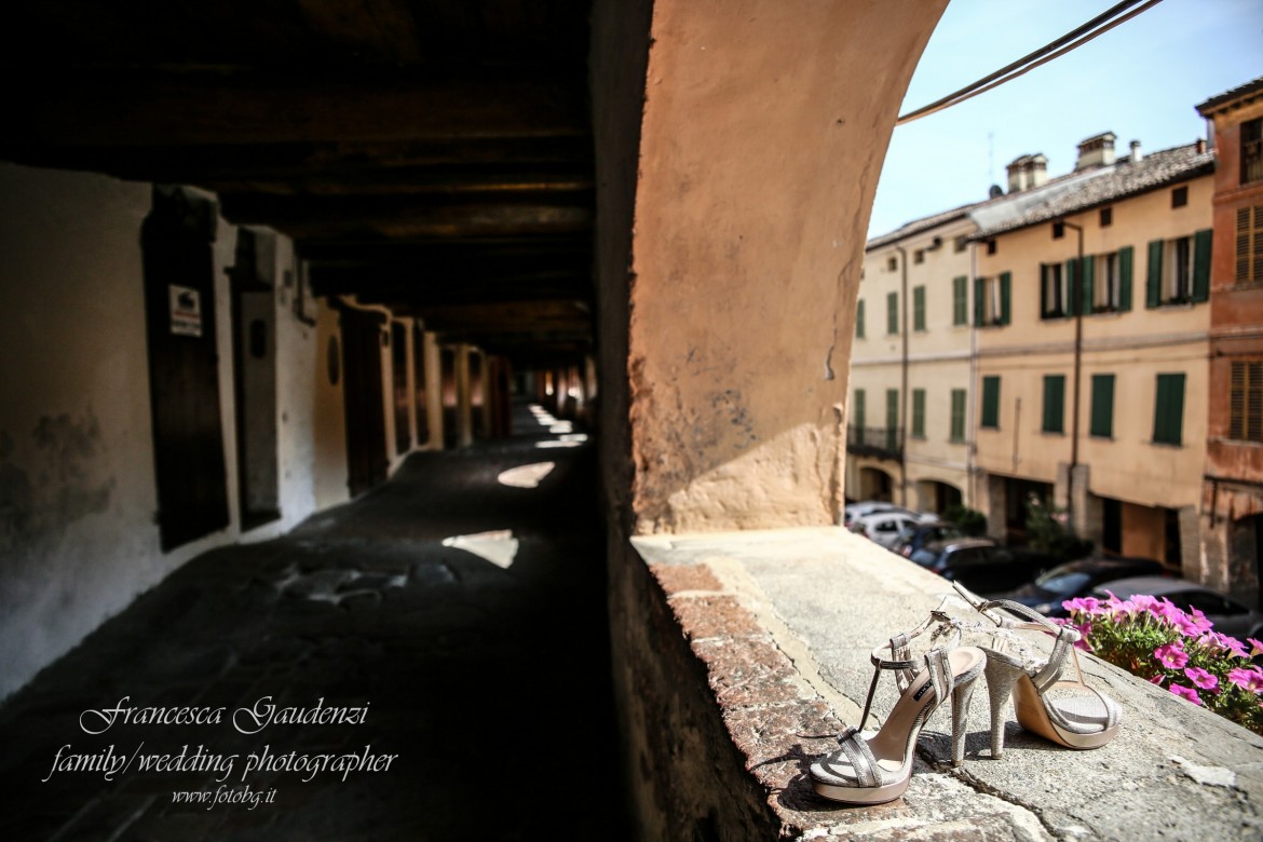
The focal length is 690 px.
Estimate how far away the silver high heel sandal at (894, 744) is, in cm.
92.3
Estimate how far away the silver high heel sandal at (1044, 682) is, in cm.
97.9
